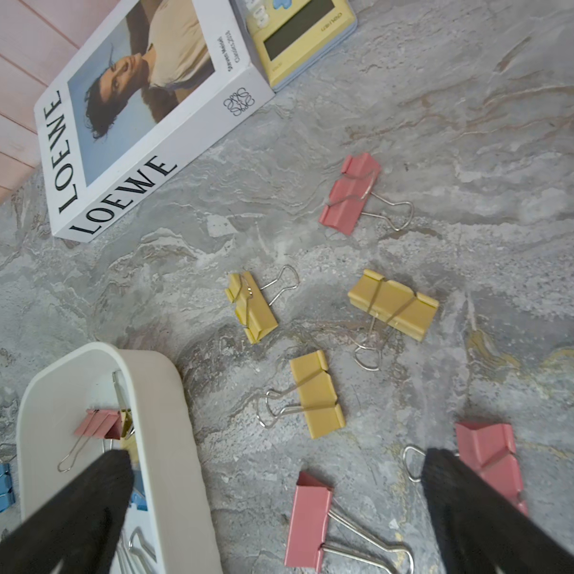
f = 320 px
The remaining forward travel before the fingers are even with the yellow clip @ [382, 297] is 12 cm.
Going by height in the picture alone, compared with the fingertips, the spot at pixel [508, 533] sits lower.
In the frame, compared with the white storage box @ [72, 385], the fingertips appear lower.
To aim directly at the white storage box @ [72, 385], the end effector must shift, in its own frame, down.
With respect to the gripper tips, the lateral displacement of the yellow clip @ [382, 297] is 7 cm to the right.
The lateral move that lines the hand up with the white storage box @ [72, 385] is 21 cm to the left.
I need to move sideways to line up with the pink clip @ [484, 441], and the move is 11 cm to the right.
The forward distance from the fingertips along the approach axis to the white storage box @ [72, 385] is 18 cm.
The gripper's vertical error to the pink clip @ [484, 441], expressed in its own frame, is 6 cm down.
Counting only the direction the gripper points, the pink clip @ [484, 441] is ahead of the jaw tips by 6 cm.
